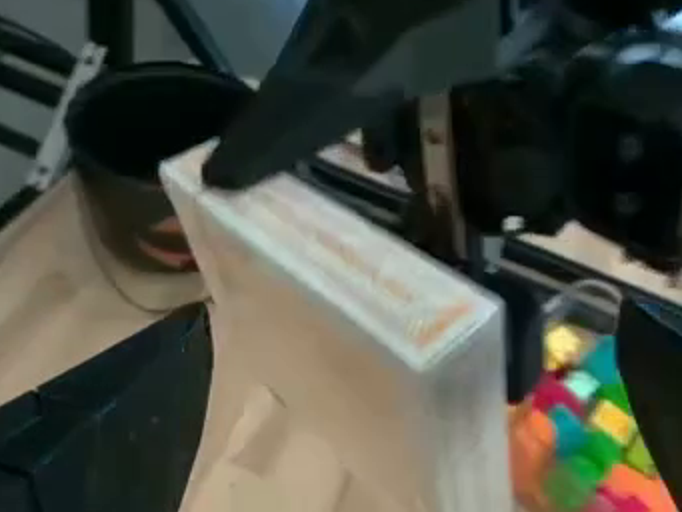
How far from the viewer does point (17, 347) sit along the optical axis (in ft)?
1.763

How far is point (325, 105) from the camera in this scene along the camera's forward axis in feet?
0.465

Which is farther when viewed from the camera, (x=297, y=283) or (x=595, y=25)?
(x=595, y=25)

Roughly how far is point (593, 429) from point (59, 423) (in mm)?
529

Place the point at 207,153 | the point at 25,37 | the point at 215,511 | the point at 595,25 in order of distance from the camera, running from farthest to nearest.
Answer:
the point at 25,37, the point at 215,511, the point at 595,25, the point at 207,153

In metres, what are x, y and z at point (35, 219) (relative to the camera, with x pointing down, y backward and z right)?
(-0.036, -0.627, -0.289)

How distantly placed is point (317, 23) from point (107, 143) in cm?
49.0

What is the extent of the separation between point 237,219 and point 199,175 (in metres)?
0.022

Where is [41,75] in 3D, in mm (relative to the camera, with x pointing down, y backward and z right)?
(-209, -752, -345)

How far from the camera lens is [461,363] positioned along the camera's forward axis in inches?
3.87

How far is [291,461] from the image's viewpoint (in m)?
0.523

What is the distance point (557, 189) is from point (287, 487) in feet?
1.257

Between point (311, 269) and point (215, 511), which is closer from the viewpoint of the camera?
point (311, 269)

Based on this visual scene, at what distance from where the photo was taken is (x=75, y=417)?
0.069 meters

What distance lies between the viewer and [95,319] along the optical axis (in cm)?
56.9

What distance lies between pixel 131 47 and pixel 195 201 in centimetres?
56.6

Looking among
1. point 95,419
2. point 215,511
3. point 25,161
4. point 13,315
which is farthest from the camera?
point 25,161

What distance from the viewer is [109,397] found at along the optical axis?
0.243 ft

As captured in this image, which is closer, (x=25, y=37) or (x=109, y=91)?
(x=109, y=91)

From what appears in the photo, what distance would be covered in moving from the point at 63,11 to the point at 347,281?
2.645 m

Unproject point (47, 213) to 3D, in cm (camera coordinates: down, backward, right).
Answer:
(-4.2, -63.3, -28.1)

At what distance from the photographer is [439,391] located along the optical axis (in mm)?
98

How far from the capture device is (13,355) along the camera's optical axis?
1.748 feet
